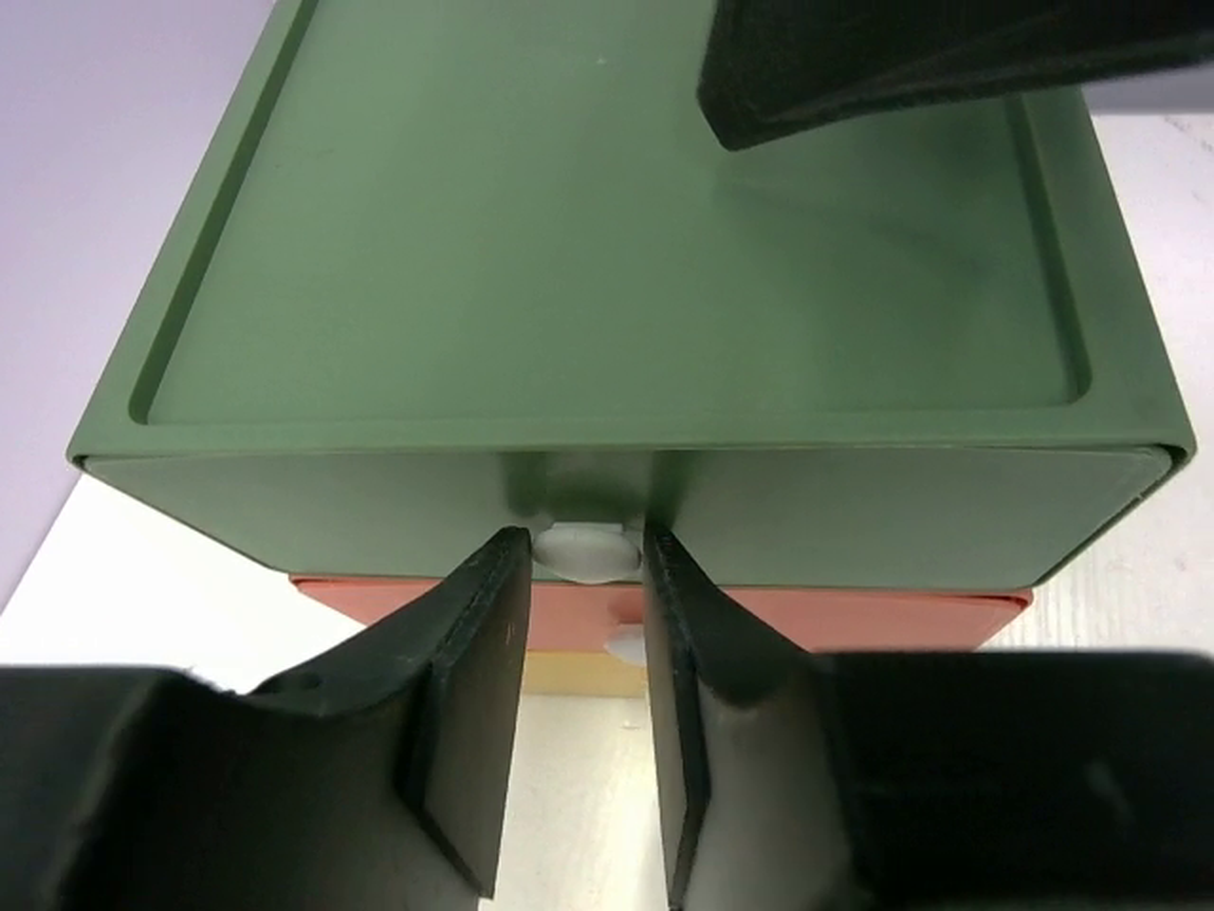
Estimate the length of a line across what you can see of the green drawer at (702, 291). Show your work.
True size ≈ 17.6 cm
Endpoints: (148, 279), (1148, 302)
Size in the image = √((1148 - 148)² + (302 - 279)²) = 1000 px
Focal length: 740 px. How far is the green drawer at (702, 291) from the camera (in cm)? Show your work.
Depth = focal length · true size / size in the image = 740 · 17.6 / 1000 = 13.0 cm
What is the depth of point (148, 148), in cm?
42.8
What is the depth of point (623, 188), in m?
0.140
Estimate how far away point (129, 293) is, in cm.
42.9
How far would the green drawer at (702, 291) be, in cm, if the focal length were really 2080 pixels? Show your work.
Depth = focal length · true size / size in the image = 2080 · 17.6 / 1000 = 36.6 cm
